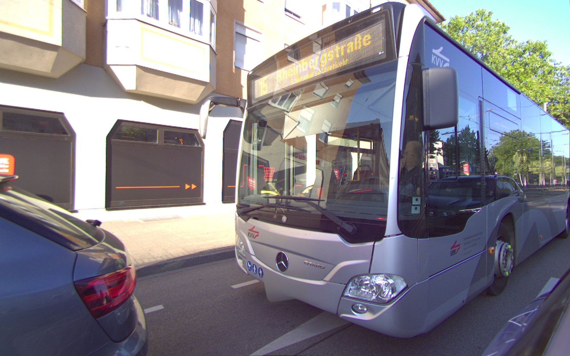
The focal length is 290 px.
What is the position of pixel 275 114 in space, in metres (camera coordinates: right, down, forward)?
(-0.07, -0.73, 3.75)

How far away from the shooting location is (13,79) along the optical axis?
22.3 feet

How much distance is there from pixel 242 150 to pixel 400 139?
86.8 inches

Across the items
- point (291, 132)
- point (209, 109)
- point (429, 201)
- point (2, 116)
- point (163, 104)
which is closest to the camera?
point (429, 201)

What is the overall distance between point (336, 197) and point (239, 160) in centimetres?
159

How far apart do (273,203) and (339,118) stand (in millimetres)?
1106

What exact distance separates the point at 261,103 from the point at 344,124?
1.36 m

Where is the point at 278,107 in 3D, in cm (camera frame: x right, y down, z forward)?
(-4, -78, 357)

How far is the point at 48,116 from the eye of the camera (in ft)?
23.9

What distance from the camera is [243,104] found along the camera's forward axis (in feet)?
13.5

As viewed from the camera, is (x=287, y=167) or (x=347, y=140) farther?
(x=287, y=167)

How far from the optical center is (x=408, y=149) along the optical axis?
2276 mm

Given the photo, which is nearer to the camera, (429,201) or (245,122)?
(429,201)

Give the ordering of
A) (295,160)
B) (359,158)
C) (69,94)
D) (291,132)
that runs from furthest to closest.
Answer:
1. (69,94)
2. (295,160)
3. (359,158)
4. (291,132)

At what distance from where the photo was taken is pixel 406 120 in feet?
7.41

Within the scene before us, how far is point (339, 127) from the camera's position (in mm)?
2941

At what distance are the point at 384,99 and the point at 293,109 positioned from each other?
1.19 meters

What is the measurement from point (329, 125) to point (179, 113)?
7545 mm

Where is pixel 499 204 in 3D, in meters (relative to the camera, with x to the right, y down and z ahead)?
(2.61, 0.35, 3.53)

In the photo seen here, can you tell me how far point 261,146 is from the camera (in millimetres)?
4105

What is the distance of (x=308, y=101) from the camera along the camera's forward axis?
10.4 feet

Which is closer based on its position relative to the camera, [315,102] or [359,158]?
[315,102]

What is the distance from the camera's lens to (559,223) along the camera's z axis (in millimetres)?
6564
